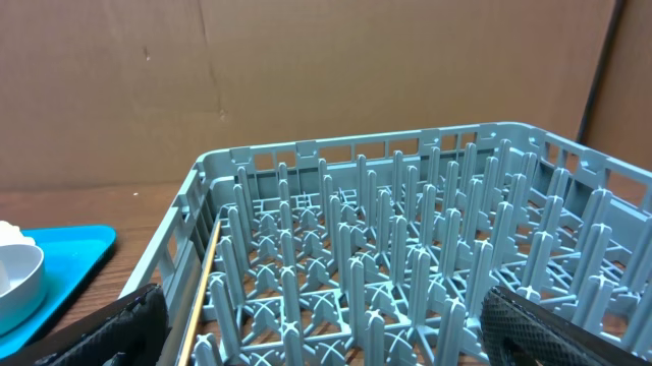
In the gripper's camera frame, the direction toward the thin tan stick at (184,351) is down.
The bowl at (23,290) is located 37.1 centimetres from the end effector's fingertips.
Horizontally, the thin tan stick at (184,351) is offset from the gripper to the left.
The forward offset of the thin tan stick at (184,351) from the gripper's fingertips along the tool axis is 11.3 centimetres.
